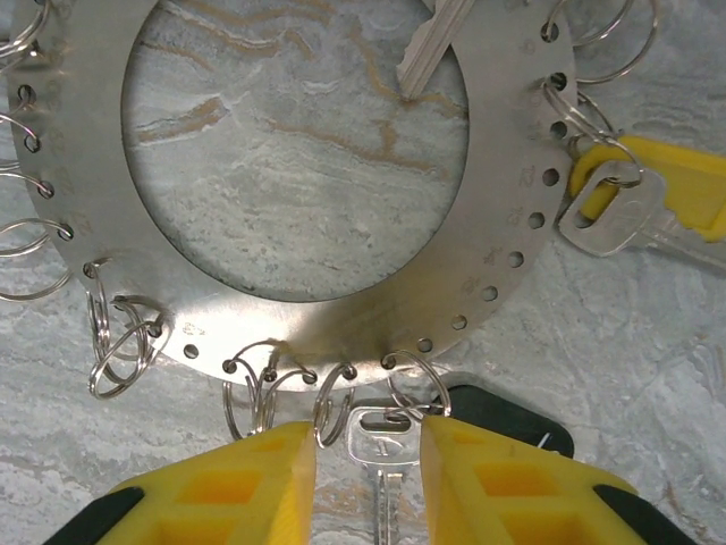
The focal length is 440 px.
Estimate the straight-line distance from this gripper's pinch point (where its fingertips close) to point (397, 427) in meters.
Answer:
0.042

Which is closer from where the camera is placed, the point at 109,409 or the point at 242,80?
the point at 242,80

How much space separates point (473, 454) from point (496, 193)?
0.069 meters

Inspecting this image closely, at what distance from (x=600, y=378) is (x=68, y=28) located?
0.169 metres

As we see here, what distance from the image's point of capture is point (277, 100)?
0.111m

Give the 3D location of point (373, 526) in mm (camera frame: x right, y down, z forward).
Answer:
(3, 81, 141)

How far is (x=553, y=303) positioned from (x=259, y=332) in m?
0.083

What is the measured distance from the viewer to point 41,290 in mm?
123

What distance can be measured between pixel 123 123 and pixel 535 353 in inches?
5.04

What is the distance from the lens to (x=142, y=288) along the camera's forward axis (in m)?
0.122

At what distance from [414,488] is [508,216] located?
0.288 ft

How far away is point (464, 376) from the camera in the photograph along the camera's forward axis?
12.9 centimetres

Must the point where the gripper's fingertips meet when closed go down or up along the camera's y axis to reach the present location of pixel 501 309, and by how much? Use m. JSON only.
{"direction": "up", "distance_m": 0.025}

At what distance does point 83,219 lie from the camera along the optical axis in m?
0.117

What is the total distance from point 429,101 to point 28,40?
100 millimetres

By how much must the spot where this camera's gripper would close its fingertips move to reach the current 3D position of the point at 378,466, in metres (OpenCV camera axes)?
(0.003, 0.024, 0.042)

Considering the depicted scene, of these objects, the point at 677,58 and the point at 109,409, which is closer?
the point at 677,58

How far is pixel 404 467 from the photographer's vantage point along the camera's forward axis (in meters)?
0.136

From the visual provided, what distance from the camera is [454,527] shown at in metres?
0.064

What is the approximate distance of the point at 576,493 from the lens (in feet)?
0.200

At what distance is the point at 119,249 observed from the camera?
0.119 metres

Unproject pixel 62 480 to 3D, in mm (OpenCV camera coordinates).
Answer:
(-94, 65, 137)

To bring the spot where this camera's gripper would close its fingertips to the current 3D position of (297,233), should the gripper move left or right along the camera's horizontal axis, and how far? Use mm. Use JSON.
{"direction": "left", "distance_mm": 19}

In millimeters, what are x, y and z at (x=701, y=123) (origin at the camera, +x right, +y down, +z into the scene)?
(86, -38, 112)
